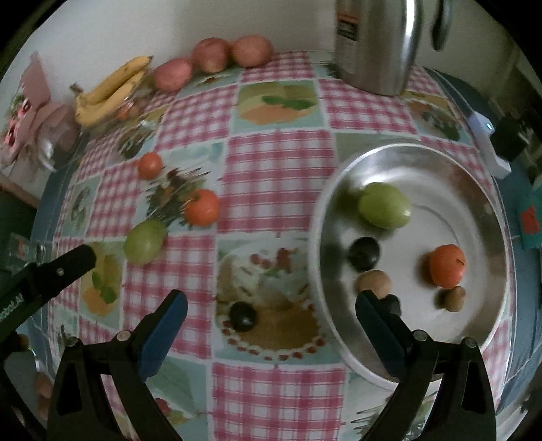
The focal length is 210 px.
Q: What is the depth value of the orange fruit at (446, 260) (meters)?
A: 0.128 meters
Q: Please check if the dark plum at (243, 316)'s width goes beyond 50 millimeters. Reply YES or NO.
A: NO
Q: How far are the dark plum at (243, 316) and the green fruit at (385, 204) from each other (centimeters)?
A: 14.4 centimeters
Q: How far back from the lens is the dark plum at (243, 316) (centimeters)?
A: 15.5 centimeters
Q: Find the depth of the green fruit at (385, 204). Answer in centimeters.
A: 14.7 centimeters
